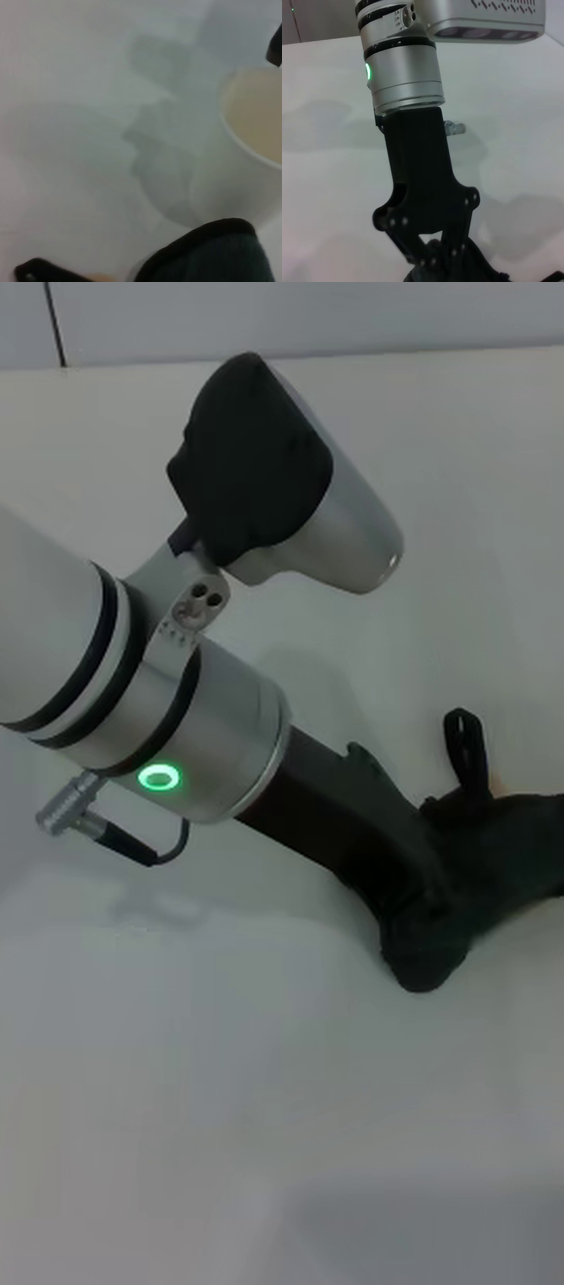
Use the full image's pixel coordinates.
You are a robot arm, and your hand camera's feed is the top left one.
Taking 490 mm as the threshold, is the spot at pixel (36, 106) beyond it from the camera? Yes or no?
no
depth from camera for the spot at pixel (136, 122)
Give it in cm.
29.1 cm
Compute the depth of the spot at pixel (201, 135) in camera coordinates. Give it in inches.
11.7 in
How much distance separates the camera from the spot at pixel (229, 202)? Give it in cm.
22.1 cm
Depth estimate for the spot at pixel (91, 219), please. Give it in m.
0.238 m
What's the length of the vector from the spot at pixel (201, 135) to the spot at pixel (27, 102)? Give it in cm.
11.7 cm
